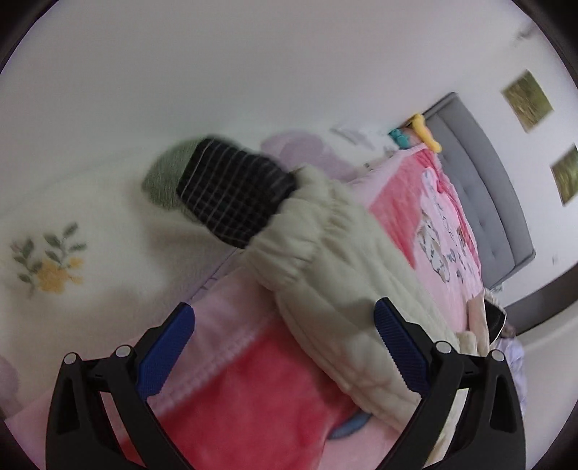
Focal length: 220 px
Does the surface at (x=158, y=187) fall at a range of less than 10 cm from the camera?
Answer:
No.
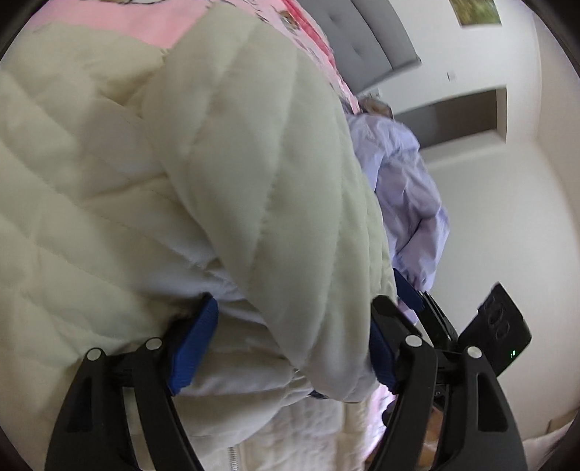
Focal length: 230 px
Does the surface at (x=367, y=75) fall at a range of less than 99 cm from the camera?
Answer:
No.
